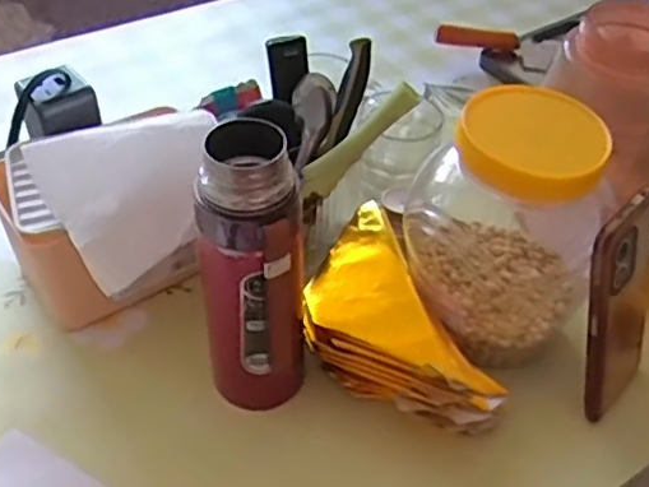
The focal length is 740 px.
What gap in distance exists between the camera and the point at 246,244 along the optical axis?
1.401 ft

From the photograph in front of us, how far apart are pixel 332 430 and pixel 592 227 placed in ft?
0.822

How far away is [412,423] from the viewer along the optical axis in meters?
0.521

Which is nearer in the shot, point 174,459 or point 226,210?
point 226,210

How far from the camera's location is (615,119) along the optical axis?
0.571 m

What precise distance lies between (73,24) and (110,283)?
981mm

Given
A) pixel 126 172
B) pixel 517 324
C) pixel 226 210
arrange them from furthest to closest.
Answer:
1. pixel 517 324
2. pixel 126 172
3. pixel 226 210

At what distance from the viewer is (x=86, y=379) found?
0.548m

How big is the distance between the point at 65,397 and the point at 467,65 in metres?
0.579

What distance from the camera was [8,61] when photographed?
0.871 m

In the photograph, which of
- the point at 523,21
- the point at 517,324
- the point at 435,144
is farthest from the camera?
the point at 523,21

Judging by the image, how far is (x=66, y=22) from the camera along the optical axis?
1321mm

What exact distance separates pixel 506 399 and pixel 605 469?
0.080 m

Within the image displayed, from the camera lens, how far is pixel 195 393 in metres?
0.538

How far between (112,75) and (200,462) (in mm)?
566

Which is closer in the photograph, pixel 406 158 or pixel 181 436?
pixel 181 436

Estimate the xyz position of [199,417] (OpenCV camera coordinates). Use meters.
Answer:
(-0.089, 0.124, 0.528)

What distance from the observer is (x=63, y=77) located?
1.992 feet

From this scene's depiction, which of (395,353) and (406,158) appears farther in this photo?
(406,158)

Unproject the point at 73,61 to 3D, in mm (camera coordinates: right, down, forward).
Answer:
(-303, -219, 897)

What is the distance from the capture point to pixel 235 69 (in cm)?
92.6

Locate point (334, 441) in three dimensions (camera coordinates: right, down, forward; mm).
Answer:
(7, 138, 515)

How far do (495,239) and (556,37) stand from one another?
38.7 cm
